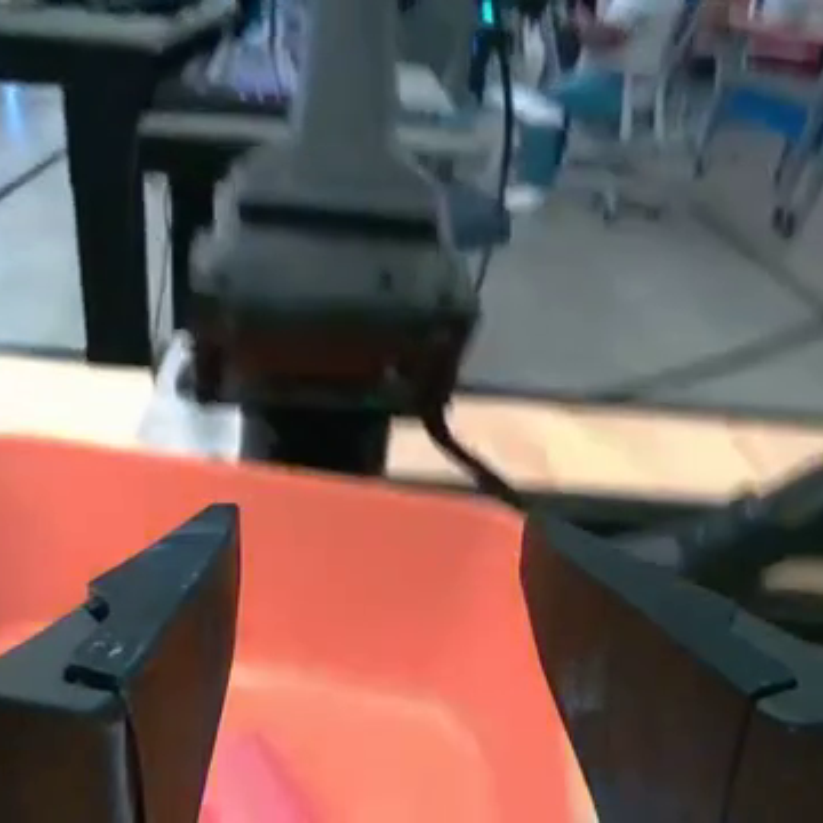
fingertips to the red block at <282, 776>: 2.5 cm left; 11.7 cm down; 7.1 cm forward
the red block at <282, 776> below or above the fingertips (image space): below
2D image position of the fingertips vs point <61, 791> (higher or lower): higher
